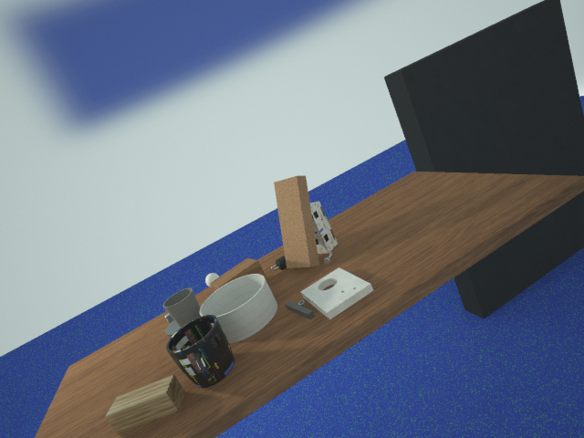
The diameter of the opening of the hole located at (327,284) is 4.2 cm.
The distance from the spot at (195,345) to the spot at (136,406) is 13.9 cm.
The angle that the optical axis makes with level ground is 16°.
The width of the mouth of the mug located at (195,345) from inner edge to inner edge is 8.7 cm.
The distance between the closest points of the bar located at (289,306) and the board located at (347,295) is 1.3 cm.
